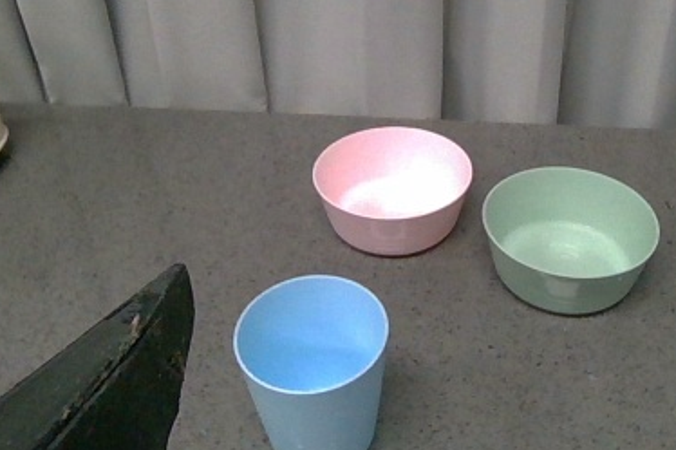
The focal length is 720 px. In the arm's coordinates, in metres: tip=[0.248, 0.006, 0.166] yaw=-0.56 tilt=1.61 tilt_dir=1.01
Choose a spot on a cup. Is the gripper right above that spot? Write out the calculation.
Cup: pixel (311, 335)
Where the gripper would land: below the image
Gap right in the image ~ -0.074 m
Gap up in the image ~ 0.227 m
Image right, in the arm's axes = (cos(yaw), sin(yaw)) = (cos(-0.56), sin(-0.56)) = (0.847, -0.531)
Image up, in the arm's axes = (-sin(yaw), cos(yaw)) = (0.531, 0.847)
Move = gap right * image right + gap up * image up = -0.074 * (0.847, -0.531) + 0.227 * (0.531, 0.847) = (0.058, 0.232) m
Target = tip + move = (0.248, 0.006) + (0.058, 0.232) = (0.306, 0.238) m
Length of the move = sqrt(0.058**2 + 0.232**2) = 0.239 m
Lined up (within 0.02 m)? 0.239 >= 0.02, so no
